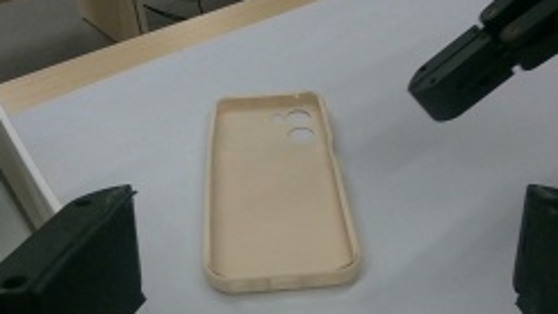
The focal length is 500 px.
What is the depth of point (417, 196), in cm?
30.1
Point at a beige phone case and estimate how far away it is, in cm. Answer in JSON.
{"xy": [281, 244], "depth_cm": 27.2}
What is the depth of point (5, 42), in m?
2.01
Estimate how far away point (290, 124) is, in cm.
35.8
